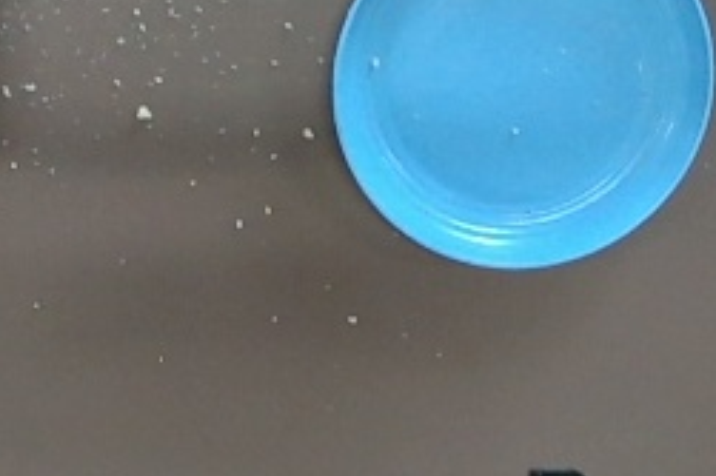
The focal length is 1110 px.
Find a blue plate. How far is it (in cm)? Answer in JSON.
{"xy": [529, 52], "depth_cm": 58.6}
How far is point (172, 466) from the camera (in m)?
0.633
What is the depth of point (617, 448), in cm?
63.3
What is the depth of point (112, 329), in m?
0.618
